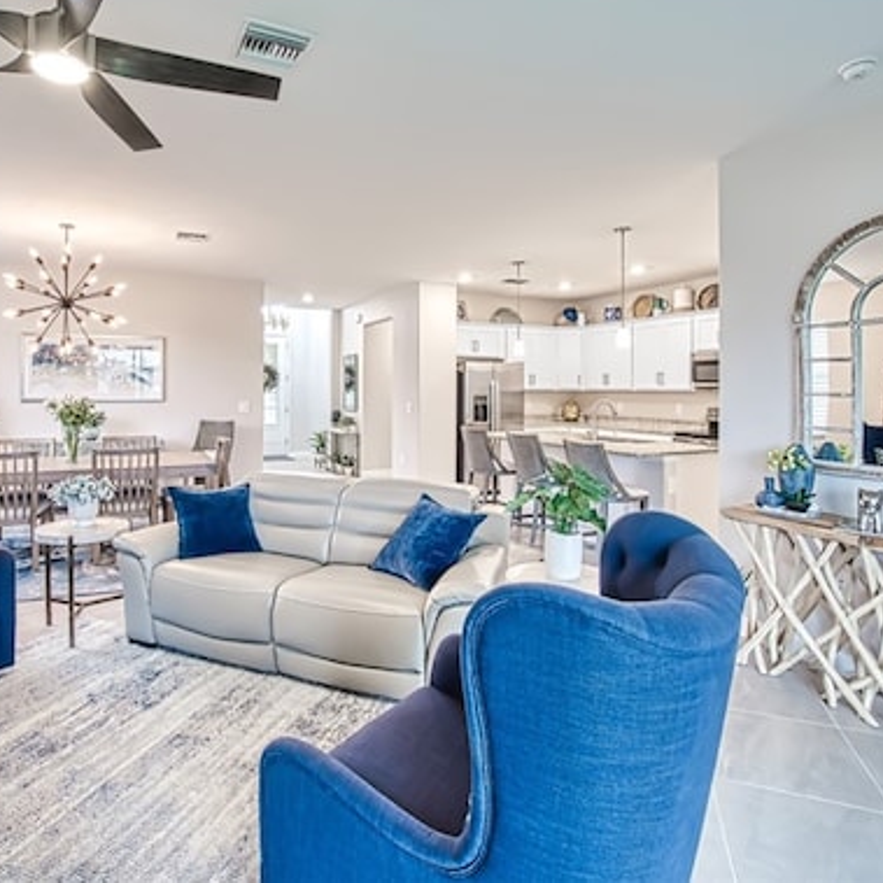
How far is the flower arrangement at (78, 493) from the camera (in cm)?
361.7
